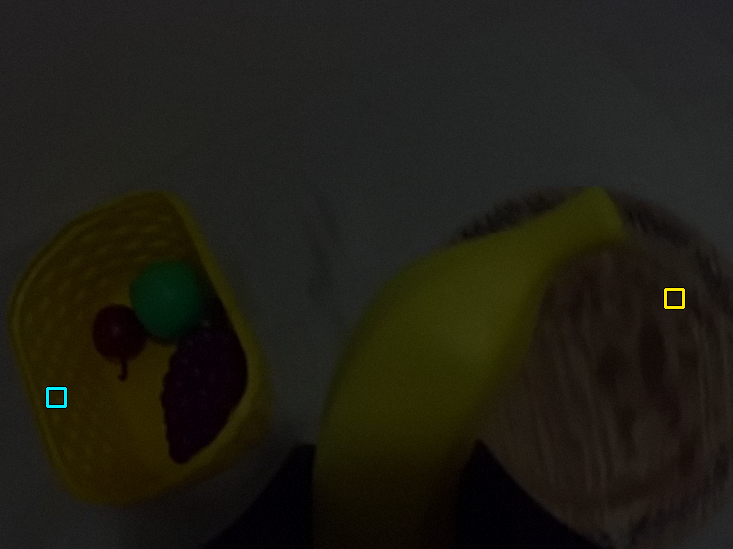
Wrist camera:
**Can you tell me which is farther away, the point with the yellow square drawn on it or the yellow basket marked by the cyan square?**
point with the yellow square drawn on it

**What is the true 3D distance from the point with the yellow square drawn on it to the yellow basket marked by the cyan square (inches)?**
20.8

